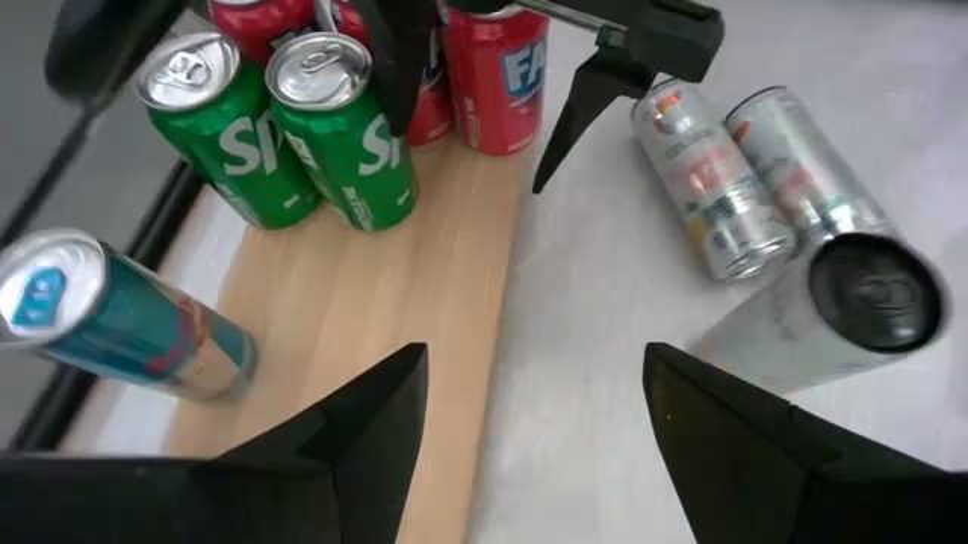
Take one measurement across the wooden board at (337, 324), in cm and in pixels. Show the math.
Physical span ≈ 18.8 cm
Edges: (220, 304), (493, 351)
Span in pixels = sqrt((493 - 220)^2 + (351 - 304)^2) = 277 px
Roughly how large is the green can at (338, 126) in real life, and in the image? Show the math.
Physical span ≈ 12.3 cm
Edges: (303, 37), (380, 229)
Span in pixels = sqrt((380 - 303)^2 + (229 - 37)^2) = 207 px
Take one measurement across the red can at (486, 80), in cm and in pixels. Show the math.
Physical span ≈ 5.9 cm
Edges: (449, 82), (543, 78)
Span in pixels = sqrt((543 - 449)^2 + (82 - 78)^2) = 94 px
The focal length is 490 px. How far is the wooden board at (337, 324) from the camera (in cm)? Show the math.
Depth = focal length * physical span / span in pixels = 490 * 18.8 / 277 = 33.3 cm
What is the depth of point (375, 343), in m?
0.32
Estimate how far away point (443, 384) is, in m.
0.30
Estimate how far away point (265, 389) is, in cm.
30.6
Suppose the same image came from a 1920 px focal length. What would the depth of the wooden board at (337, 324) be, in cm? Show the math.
Depth = focal length * physical span / span in pixels = 1920 * 18.8 / 277 = 130.3 cm
